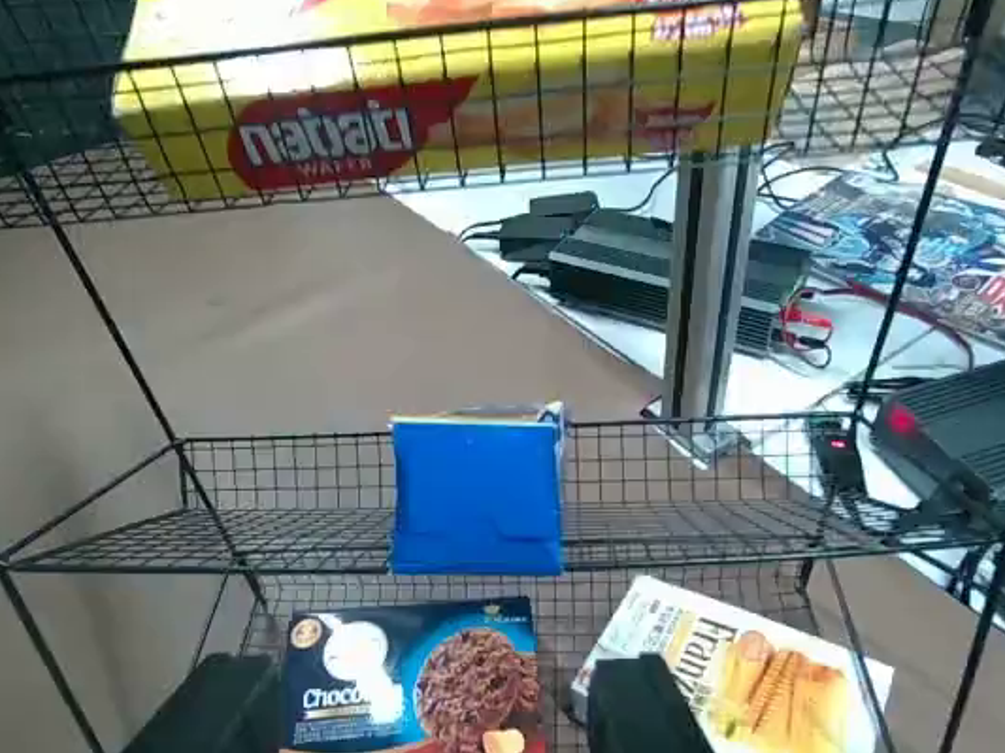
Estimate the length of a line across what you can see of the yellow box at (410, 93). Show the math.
Physical span ≈ 19.2 cm
Edge pixels: (114, 93), (785, 93)
Span in the image = 785 - 114 = 671 px
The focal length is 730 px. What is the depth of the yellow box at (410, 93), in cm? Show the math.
Distance = focal length × physical span / span in the image = 730 × 19.2 / 671 = 20.9 cm
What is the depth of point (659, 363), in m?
0.712
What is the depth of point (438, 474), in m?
0.242
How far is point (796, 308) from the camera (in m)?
0.687
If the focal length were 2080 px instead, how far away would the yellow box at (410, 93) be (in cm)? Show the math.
Distance = focal length × physical span / span in the image = 2080 × 19.2 / 671 = 59.5 cm
